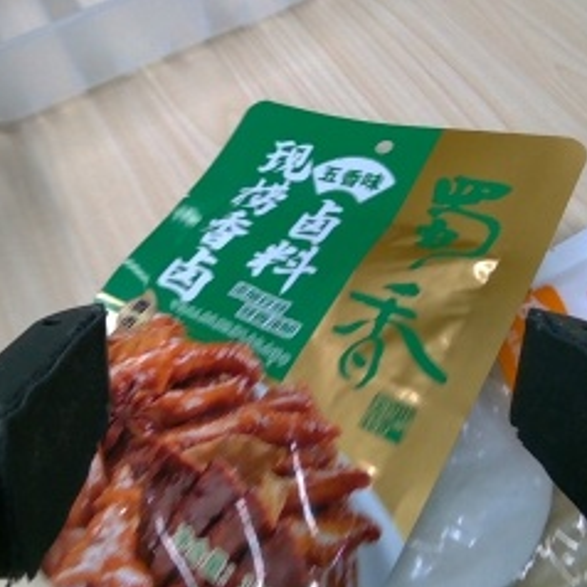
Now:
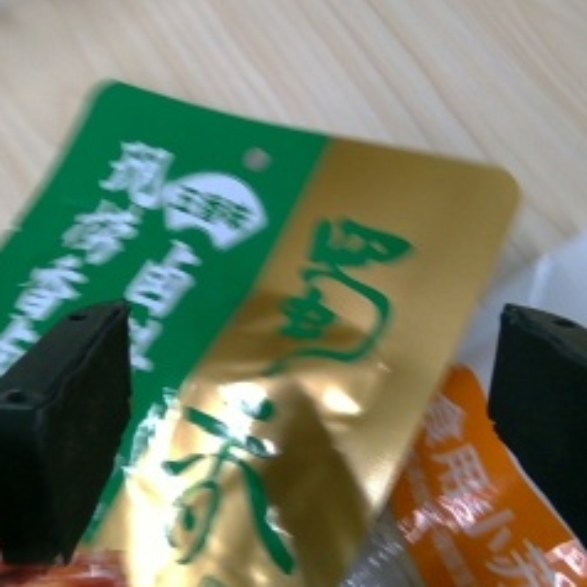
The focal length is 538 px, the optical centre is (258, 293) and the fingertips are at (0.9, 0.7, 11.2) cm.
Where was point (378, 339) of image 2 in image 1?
[493, 243]
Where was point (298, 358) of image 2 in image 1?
[433, 258]
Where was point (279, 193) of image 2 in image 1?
[407, 165]
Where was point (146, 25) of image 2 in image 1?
[286, 70]
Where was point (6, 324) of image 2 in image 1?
[194, 253]
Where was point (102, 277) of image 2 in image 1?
[269, 223]
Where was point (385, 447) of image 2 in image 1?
[506, 305]
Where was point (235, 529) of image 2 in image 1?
[396, 363]
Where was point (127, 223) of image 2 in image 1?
[284, 191]
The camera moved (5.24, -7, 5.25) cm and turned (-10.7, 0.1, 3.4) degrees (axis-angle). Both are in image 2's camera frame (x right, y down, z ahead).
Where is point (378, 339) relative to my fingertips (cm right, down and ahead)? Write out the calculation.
Match in image 1: (493, 243)
Lens distortion: small
Without the rotation = (493, 243) rotated by (10.7, -0.1, -3.4) degrees = (494, 124)
Parallax in y = 124 - 339 = -215 px
Pixels from centre = 124 - 293 = -169 px
Depth = (focal length · move down - pixels from centre · move ahead) / parallax = (538 · (-7) - (-169) · 5.25) / (-215) = (-3766 - (-887.25)) / (-215) = -2878.75 / (-215) = 13.4 cm
Right of the camera = (x - centre x) · depth / focal length = (378 - 258) · 13.4 / 538 = 3.0 cm
Down from the camera = (y - centre y) · depth / focal length = (339 - 293) · 13.4 / 538 = 1.1 cm
Offset = (right, down, depth) - fingertips = (3.0, 1.1, 13.4) - (0.9, 0.7, 11.2) = (2.1, 0.4, 2.2) cm
Between the fingers? no
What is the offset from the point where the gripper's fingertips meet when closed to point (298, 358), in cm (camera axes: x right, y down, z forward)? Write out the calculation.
Match in image 1: (433, 258)
Lens distortion: small
Without the rotation = (433, 258) rotated by (10.7, -0.1, -3.4) degrees = (432, 144)
Parallax in y = 144 - 358 = -214 px
Pixels from centre = 144 - 293 = -149 px
Depth = (focal length · move down - pixels from centre · move ahead) / parallax = (538 · (-7) - (-149) · 5.25) / (-214) = (-3766 - (-782.25)) / (-214) = -2983.75 / (-214) = 13.9 cm
Right of the camera = (x - centre x) · depth / focal length = (298 - 258) · 13.9 / 538 = 1.0 cm
Down from the camera = (y - centre y) · depth / focal length = (358 - 293) · 13.9 / 538 = 1.7 cm
Offset = (right, down, depth) - fingertips = (1.0, 1.7, 13.9) - (0.9, 0.7, 11.2) = (0.1, 1.0, 2.7) cm
Between the fingers? no
